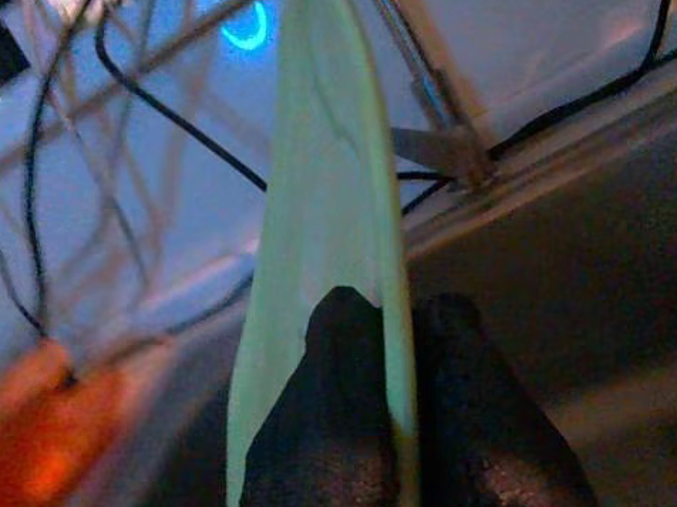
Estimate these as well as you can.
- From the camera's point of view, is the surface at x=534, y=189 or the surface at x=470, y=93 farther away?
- The surface at x=470, y=93
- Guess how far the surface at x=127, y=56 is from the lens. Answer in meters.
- ~0.428 metres
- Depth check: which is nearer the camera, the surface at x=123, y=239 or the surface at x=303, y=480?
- The surface at x=303, y=480
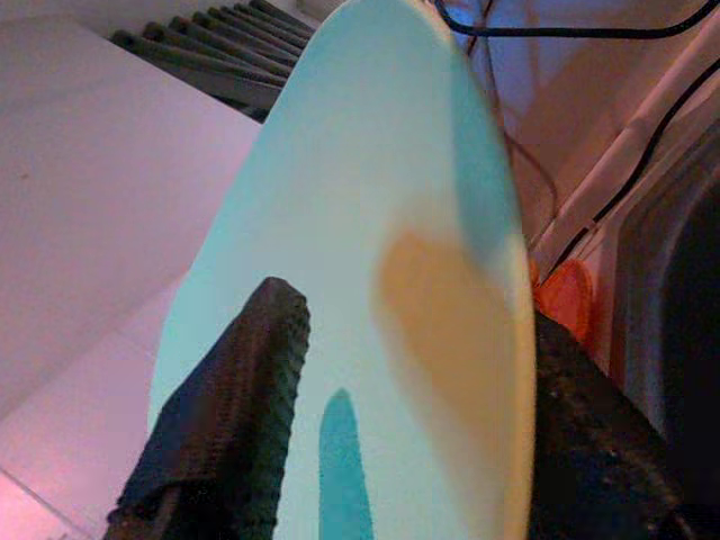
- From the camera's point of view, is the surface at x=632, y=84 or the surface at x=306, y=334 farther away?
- The surface at x=632, y=84
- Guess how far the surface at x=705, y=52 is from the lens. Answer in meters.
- ~0.358 metres
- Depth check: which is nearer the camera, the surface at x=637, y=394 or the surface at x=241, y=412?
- The surface at x=241, y=412
